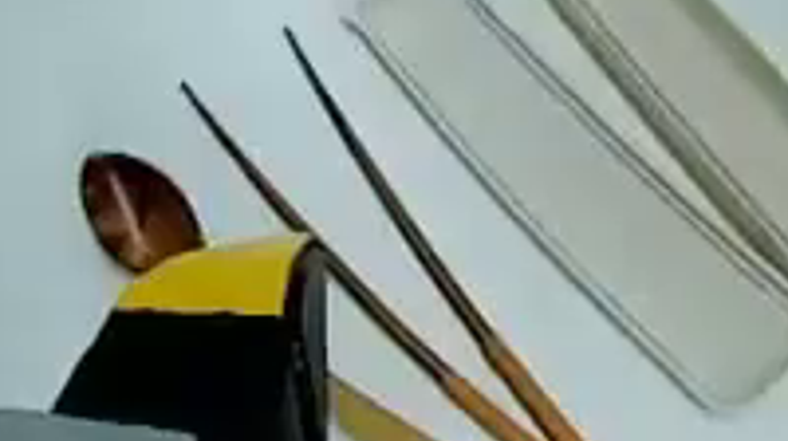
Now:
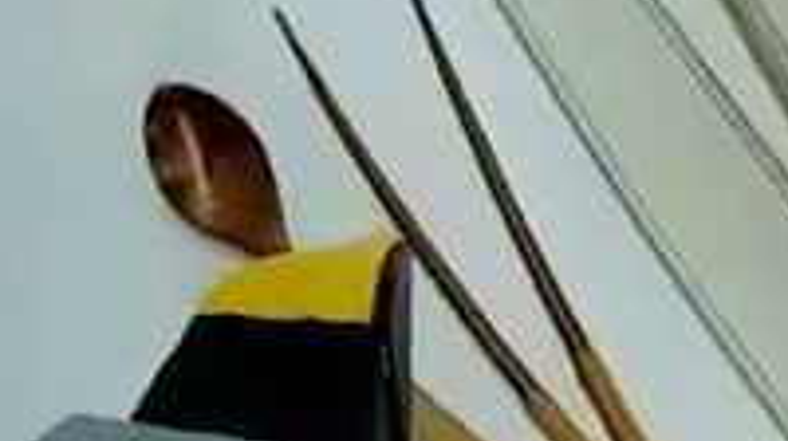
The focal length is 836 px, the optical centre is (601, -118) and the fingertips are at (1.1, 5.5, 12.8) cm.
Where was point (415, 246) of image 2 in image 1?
[323, 255]
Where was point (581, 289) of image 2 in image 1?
[477, 284]
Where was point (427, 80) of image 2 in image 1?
[319, 124]
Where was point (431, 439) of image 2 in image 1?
[359, 425]
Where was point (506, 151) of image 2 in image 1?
[395, 175]
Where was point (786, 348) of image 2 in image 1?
[672, 315]
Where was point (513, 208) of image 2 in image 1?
[407, 221]
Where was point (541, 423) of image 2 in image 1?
[460, 403]
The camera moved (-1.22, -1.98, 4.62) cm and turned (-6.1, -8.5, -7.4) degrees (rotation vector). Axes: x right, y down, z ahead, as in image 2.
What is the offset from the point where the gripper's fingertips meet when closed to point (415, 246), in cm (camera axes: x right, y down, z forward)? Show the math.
Same point in image 1: (323, 255)
Lens distortion: too large to triangulate
Estimated depth ≈ 25.0 cm
Right of the camera ≈ -6.1 cm
Down from the camera ≈ 11.9 cm
From the fingertips = (right, down, depth) − fingertips = (-6.1, 11.9, 25.0) − (1.1, 5.5, 12.8) = (-7.2, 6.4, 12.2) cm
Would closing now pinch that exact spot? no
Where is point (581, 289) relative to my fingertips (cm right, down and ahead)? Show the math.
Same point in image 1: (477, 284)
Lens distortion: noticeable, but triangulation still works here
With the camera's turn undone = (477, 284) rotated by (6.1, 8.5, 7.4) degrees = (562, 164)
Shift in y = 164 − 289 = -125 px
Pixels from centre = 164 − (-118) = 282 px
Depth = (focal length × move down − pixels from centre × move ahead) ÷ shift = (836 × (-1.98) − 282 × 4.62) ÷ (-125) = (-1655.28 − 1302.84) ÷ (-125) = -2958.12 ÷ (-125) = 23.7 cm
Right of the camera ≈ -0.6 cm
Down from the camera ≈ 12.6 cm
From the fingertips = (right, down, depth) − fingertips = (-0.6, 12.6, 23.7) − (1.1, 5.5, 12.8) = (-1.7, 7.1, 10.9) cm
Would closing now pinch that exact spot? no
